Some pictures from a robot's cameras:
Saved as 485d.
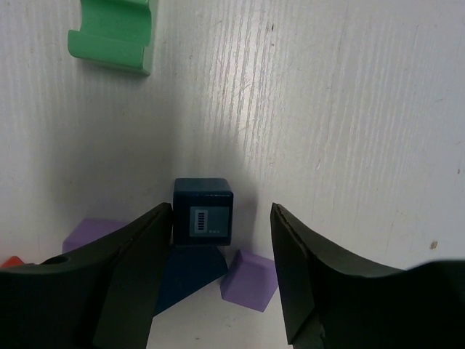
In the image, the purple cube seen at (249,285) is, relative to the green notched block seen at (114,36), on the right.
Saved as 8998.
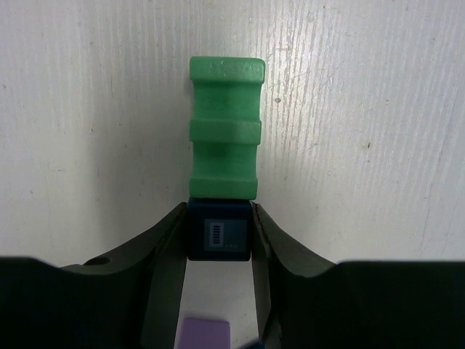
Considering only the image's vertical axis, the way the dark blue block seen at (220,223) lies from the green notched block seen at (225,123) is down.
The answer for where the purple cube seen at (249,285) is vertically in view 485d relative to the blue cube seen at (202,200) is down.
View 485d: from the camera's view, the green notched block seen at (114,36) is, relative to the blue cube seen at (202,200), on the left.
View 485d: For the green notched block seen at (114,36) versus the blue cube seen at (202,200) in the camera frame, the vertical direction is up.
